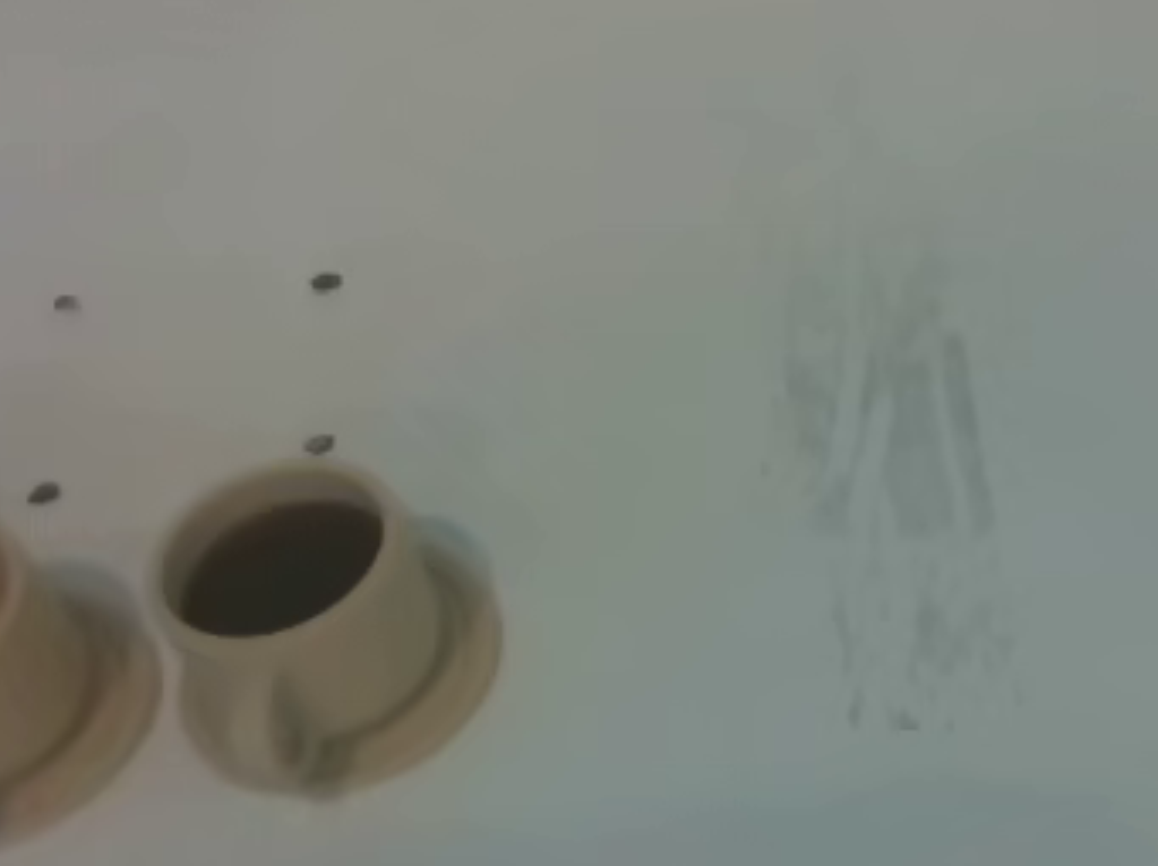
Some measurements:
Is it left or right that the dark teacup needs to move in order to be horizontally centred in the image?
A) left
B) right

B

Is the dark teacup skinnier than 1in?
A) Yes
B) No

B

